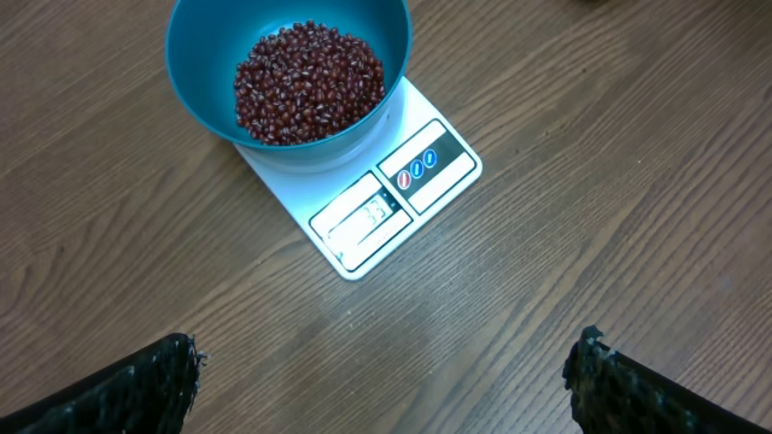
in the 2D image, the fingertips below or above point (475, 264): below
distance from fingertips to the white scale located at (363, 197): 9.3 inches
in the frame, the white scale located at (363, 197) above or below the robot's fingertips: above
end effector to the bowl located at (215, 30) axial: 10.4 inches
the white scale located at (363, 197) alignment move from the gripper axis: left: 0.8 inches, down: 2.2 inches
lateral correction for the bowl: left
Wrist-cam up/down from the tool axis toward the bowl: up
